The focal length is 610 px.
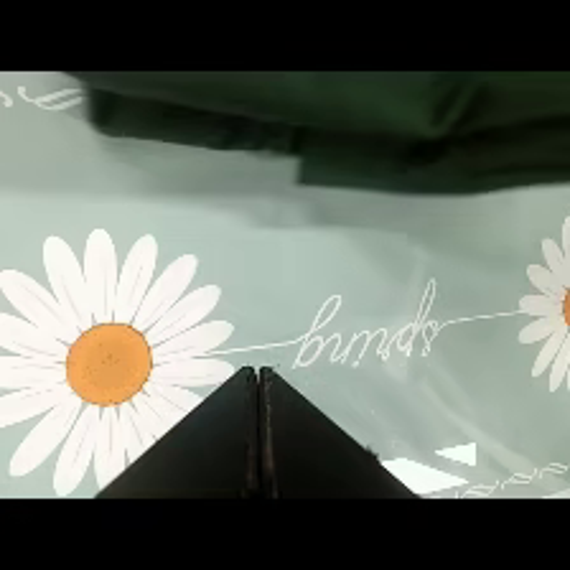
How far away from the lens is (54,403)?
0.868 ft

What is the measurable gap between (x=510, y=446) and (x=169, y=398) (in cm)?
23.6

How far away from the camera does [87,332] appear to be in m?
0.27

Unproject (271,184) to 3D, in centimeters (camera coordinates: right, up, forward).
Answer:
(0.3, 5.3, 29.6)

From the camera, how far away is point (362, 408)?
34.0cm

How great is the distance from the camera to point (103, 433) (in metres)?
0.28

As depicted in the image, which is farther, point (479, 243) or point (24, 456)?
point (479, 243)

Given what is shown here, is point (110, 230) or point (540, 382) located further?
point (540, 382)

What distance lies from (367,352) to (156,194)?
14.5cm

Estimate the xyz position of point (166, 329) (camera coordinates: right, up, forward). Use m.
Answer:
(-0.046, -0.016, 0.283)

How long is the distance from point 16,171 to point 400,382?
0.23 m

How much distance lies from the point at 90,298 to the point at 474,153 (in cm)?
22.1

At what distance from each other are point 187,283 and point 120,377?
0.171ft

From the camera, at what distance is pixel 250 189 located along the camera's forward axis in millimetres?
292

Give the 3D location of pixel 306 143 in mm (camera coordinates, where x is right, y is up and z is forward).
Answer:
(20, 74, 300)

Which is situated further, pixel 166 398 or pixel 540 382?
pixel 540 382

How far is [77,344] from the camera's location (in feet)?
0.87

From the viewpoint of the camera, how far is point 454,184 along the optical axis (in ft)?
1.13

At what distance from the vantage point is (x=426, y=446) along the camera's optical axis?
1.196 ft

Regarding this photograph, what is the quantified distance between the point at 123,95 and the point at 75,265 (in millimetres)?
75

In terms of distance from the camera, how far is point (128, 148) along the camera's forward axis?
0.863 feet
